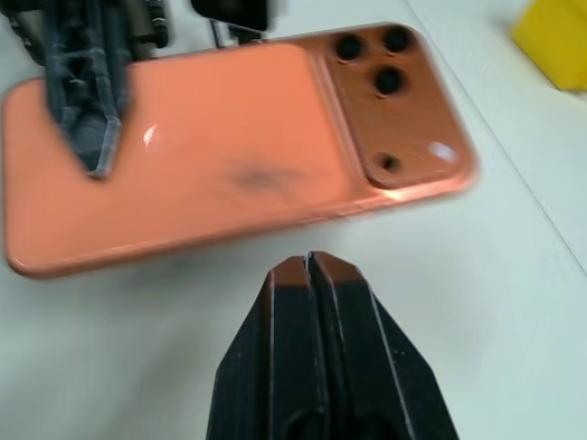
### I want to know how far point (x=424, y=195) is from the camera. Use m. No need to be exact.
roughly 0.14 m

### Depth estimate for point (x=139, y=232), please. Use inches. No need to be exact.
roughly 5 in

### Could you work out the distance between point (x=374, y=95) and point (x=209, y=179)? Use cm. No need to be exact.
roughly 6 cm

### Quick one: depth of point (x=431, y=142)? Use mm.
roughly 147 mm

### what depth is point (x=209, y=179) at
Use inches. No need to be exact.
roughly 5 in

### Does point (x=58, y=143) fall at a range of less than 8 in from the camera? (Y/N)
Y

